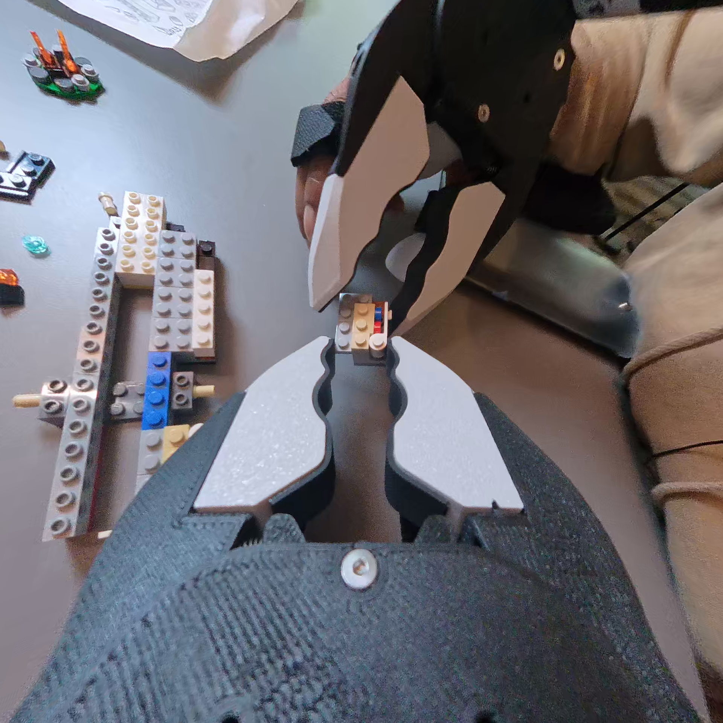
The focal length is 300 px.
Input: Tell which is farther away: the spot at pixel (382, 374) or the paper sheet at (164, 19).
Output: The paper sheet at (164, 19) is the more distant one.
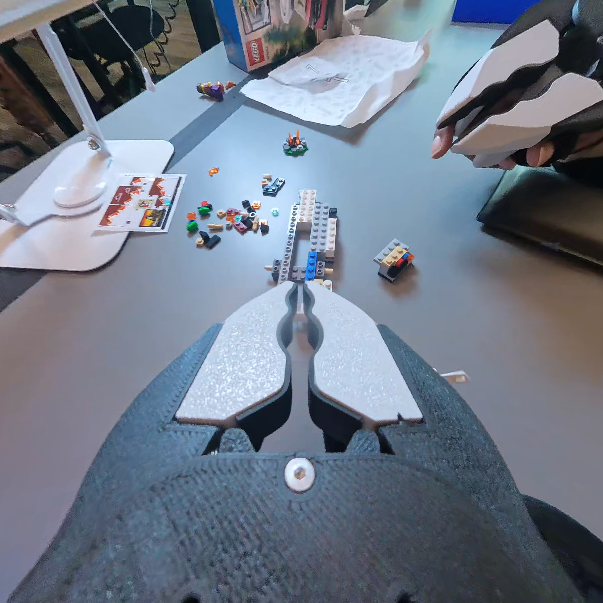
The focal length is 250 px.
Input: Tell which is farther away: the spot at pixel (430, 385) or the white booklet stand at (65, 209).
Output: The white booklet stand at (65, 209) is the more distant one.
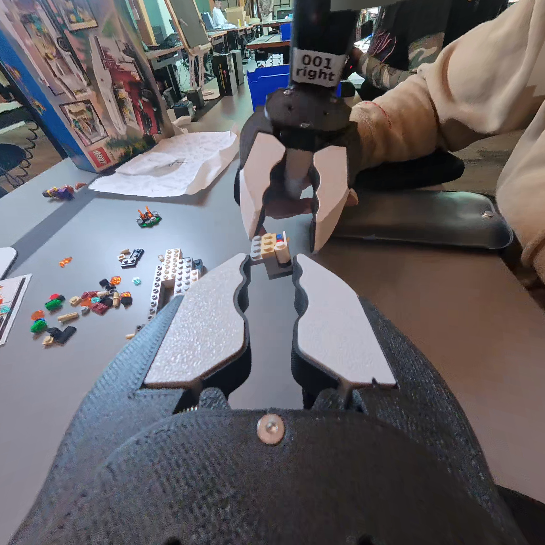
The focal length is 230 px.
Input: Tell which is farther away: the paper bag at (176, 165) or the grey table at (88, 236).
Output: The paper bag is the more distant one.
